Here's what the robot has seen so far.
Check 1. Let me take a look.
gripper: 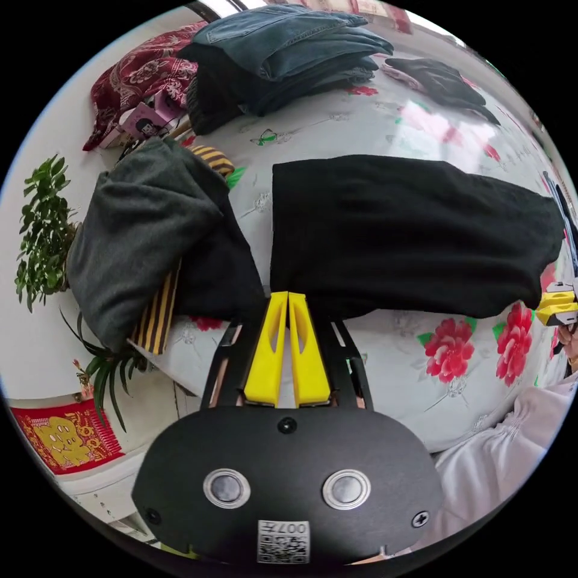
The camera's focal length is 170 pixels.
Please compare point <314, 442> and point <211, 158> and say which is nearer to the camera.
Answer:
Point <314, 442>.
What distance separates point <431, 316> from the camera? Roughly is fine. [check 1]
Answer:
Roughly 15 cm.
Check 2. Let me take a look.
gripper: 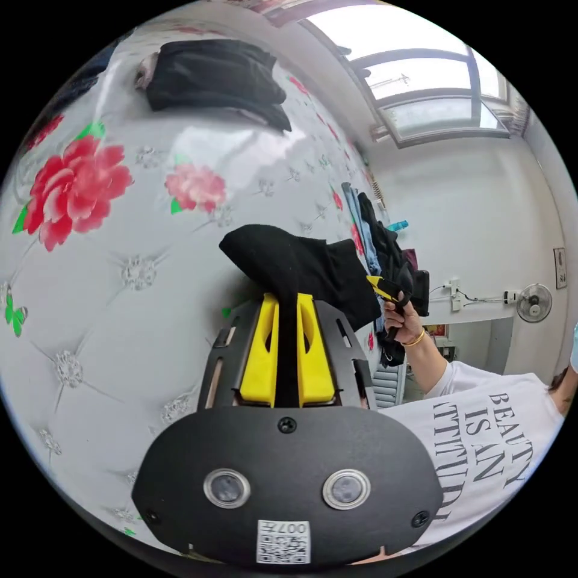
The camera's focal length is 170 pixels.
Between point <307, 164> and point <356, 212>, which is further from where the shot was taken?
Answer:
Point <356, 212>.
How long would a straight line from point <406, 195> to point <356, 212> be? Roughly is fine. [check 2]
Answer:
Roughly 130 cm.
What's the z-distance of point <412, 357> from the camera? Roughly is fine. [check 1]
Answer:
Roughly 15 cm.
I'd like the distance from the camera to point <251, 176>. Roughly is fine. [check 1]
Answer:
Roughly 22 cm.
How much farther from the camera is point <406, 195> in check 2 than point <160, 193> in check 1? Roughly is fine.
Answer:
121 cm.
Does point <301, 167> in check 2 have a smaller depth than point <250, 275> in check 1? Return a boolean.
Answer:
False
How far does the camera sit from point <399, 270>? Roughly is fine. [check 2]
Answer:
Roughly 82 cm.
